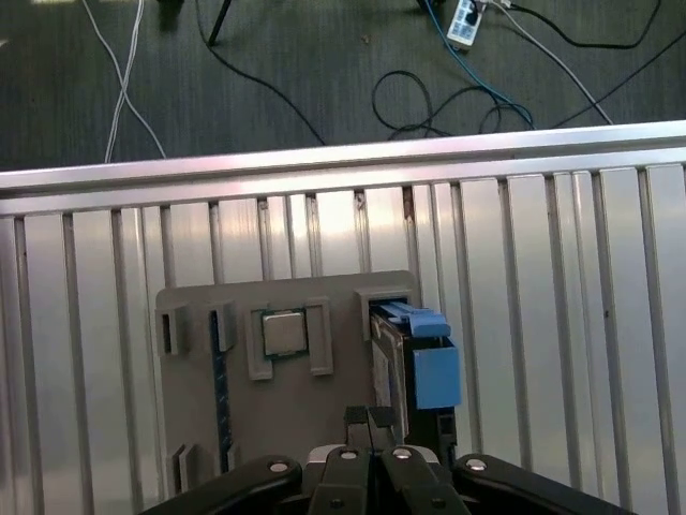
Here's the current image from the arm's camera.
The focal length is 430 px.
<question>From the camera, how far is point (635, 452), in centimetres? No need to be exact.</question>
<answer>35 cm</answer>
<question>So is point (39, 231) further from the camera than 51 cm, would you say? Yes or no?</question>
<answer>no</answer>
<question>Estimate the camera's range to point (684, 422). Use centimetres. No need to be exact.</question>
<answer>35 cm</answer>
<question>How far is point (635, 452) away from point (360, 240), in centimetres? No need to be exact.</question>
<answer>29 cm</answer>
